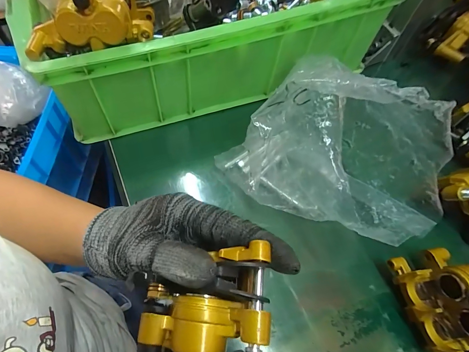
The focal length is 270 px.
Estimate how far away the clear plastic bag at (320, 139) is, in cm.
25.7
